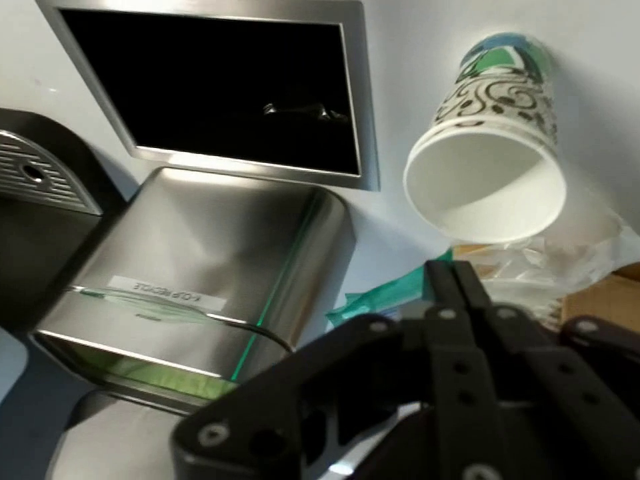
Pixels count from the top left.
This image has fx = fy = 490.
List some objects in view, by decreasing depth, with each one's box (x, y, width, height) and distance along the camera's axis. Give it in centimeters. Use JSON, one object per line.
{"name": "stainless steel box", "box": [34, 168, 320, 243], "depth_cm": 43.2}
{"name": "silver framed black tray", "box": [37, 0, 342, 190], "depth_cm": 41.3}
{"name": "white paper cup", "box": [403, 33, 164, 210], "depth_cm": 31.4}

